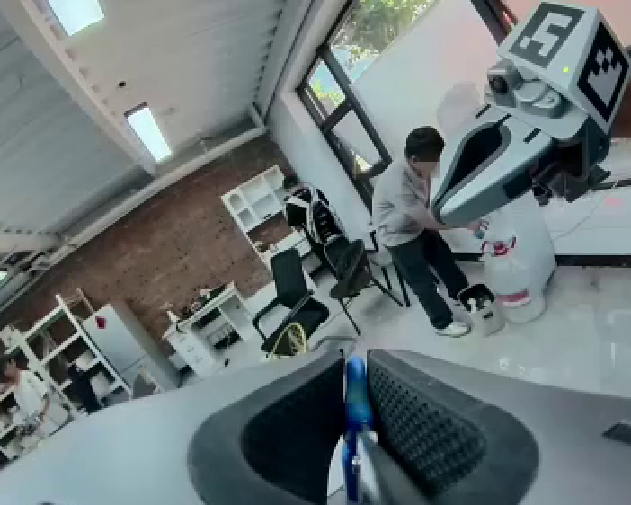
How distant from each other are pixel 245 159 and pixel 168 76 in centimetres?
346.1

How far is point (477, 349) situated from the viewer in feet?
7.378

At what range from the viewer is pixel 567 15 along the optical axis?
13.0cm

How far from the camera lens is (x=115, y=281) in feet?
19.319

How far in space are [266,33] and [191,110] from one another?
2.047 m

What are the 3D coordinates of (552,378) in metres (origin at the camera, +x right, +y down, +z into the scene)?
(1.709, 1.010, 1.517)

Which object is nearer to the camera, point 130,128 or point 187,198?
point 130,128

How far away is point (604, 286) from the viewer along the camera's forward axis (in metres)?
1.671

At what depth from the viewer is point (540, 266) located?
2071mm

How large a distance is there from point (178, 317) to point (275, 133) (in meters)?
5.034

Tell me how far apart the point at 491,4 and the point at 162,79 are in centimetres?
418.3

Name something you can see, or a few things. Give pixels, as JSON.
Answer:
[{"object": "scissors", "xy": [355, 432]}]

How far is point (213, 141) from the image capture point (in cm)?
625.2

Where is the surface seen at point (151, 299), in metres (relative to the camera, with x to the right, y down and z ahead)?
(-3.882, 1.166, 6.156)

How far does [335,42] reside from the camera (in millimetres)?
3601

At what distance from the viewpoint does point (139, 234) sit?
6.027m

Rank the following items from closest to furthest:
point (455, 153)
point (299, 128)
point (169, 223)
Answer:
point (455, 153)
point (299, 128)
point (169, 223)

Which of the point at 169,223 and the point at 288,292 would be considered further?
the point at 169,223
